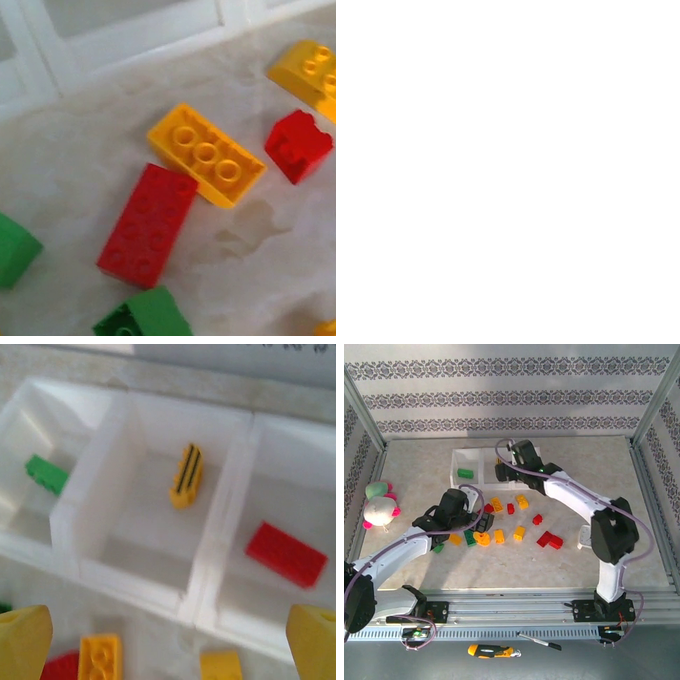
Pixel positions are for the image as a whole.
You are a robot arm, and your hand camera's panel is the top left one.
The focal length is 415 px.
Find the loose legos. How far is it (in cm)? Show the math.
Position in the image: (194, 152)
Edge pixels: (160, 121), (247, 191)
Span in pixels = √((247 − 160)² + (191 − 121)²) = 112 px
Actual span ≈ 6.5 cm
Distance from the camera = focal length × actual span / span in pixels = 415 × 6.5 / 112 = 24.1 cm
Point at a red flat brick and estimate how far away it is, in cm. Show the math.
Position in the image: (147, 227)
Edge pixels: (123, 280), (173, 171)
Span in pixels = √((173 − 123)² + (280 − 171)²) = 120 px
Actual span ≈ 6.4 cm
Distance from the camera = focal length × actual span / span in pixels = 415 × 6.4 / 120 = 22.1 cm
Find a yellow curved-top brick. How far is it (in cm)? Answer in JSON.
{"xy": [320, 78], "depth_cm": 26.3}
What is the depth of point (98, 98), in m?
0.27
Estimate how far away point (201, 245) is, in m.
0.24
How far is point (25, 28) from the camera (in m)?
0.21
